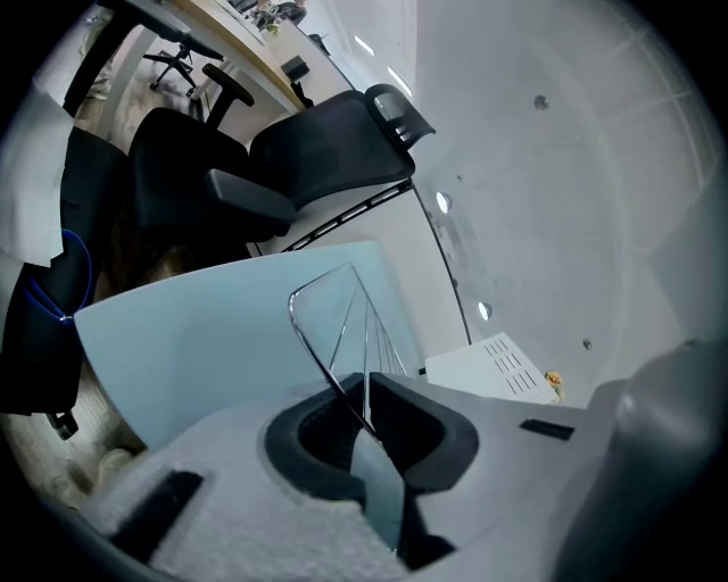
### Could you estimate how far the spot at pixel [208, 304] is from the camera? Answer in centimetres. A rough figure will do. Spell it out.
six centimetres

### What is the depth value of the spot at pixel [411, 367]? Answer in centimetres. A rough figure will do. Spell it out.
thirty-nine centimetres

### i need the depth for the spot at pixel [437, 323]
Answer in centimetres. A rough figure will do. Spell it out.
eighty centimetres

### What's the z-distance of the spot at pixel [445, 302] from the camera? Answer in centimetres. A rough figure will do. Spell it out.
seventy-seven centimetres

